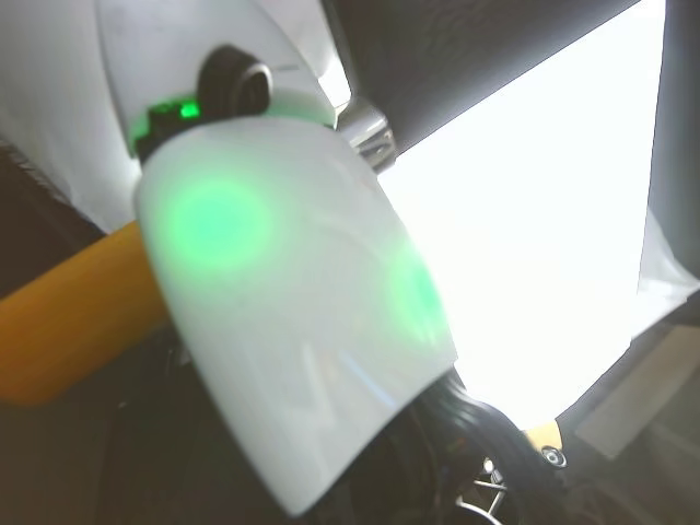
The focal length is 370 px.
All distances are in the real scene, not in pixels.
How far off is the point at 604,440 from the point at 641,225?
1.737 meters

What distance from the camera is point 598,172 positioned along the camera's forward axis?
0.435 metres

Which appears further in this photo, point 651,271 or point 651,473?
point 651,473

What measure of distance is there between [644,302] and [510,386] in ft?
1.012

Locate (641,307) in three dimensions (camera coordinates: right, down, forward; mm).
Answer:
(508, 24, 645)

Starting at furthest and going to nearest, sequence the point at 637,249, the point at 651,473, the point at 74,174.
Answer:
1. the point at 651,473
2. the point at 637,249
3. the point at 74,174

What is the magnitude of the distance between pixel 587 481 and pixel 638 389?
0.552 meters

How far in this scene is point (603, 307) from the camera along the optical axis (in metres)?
0.591

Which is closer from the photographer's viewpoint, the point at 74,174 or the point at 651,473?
the point at 74,174

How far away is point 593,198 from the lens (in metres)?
0.454

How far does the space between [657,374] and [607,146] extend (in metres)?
2.039

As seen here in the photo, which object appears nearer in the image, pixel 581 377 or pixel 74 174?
pixel 74 174

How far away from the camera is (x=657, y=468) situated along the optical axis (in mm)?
1778

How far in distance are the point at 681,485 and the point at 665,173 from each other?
6.798 ft

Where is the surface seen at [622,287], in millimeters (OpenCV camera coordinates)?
(433, -13, 591)

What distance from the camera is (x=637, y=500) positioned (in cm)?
179.7

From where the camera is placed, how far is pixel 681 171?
0.509m

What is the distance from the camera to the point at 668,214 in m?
0.558

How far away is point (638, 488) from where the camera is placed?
1792 mm

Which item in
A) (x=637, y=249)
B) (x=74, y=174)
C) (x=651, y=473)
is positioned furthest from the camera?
(x=651, y=473)

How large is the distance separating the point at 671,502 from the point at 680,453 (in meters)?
0.253

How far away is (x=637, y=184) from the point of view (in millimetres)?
477

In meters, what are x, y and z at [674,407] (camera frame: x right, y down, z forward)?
(1.615, 0.586, 1.820)
